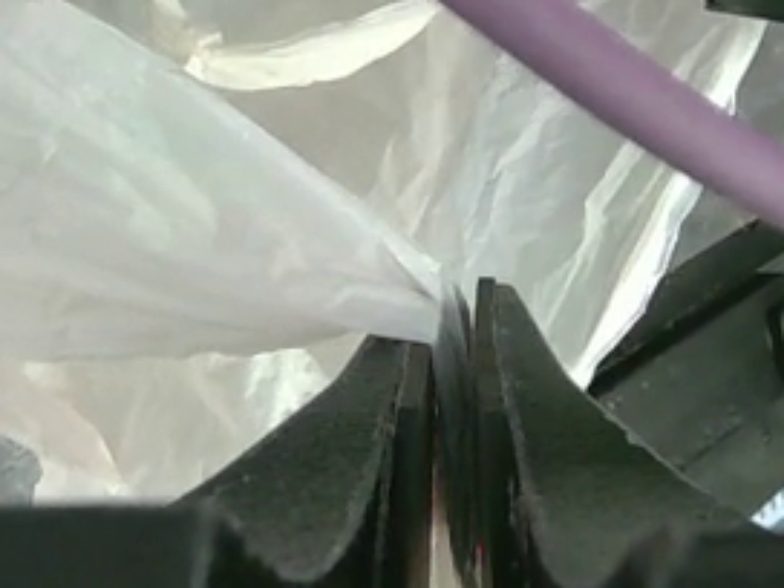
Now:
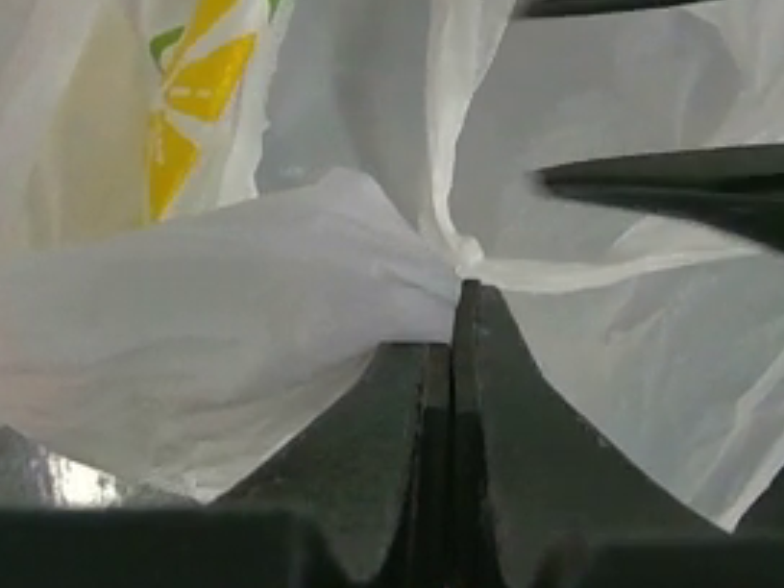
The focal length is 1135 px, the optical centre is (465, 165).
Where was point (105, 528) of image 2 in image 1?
on the gripper
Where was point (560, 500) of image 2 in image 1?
on the gripper
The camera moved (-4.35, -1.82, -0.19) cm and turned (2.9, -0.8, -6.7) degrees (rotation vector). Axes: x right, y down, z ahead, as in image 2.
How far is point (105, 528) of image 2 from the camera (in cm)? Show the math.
Match in image 1: it moves with the camera, so can't triangulate
Depth by eye ~ 3.4 cm
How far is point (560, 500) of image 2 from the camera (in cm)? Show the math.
Match in image 1: it moves with the camera, so can't triangulate
Depth by eye ~ 8.1 cm
